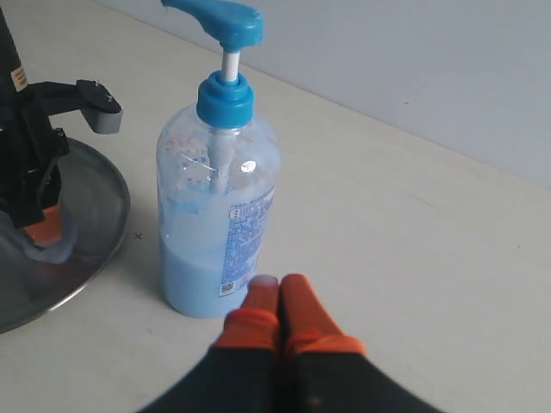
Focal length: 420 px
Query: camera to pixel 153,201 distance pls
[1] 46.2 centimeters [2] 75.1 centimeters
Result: [1] 46.2 centimeters
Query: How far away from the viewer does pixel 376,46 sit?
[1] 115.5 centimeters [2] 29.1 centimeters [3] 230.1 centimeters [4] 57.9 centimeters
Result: [4] 57.9 centimeters
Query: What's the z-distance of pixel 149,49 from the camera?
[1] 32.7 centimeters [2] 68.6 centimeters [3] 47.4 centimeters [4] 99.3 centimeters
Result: [2] 68.6 centimeters
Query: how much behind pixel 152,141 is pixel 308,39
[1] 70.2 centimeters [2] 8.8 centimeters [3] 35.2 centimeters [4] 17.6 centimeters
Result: [2] 8.8 centimeters
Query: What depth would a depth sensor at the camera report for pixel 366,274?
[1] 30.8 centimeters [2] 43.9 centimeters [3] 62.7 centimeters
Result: [2] 43.9 centimeters
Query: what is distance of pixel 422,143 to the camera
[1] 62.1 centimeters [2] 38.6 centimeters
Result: [1] 62.1 centimeters
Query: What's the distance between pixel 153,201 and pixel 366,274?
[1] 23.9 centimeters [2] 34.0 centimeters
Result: [1] 23.9 centimeters
